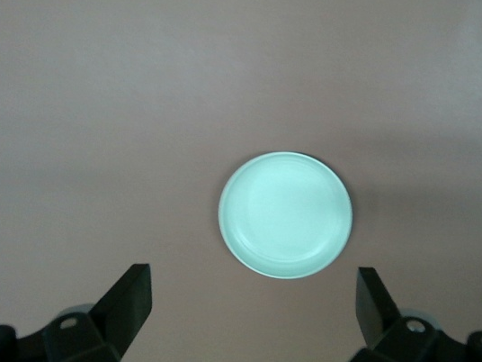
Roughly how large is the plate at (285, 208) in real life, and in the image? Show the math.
True span: about 20.1 cm
Edge pixels: (218, 215), (352, 215)
Span in the image = 352 - 218 = 134 px
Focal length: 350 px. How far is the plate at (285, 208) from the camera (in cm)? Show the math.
Depth = focal length * true span / span in the image = 350 * 20.1 / 134 = 52.5 cm
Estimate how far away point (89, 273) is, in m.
0.577
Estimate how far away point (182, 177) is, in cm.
54.9
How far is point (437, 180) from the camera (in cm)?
53.7
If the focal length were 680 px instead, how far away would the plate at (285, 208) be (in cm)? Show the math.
Depth = focal length * true span / span in the image = 680 * 20.1 / 134 = 102.0 cm
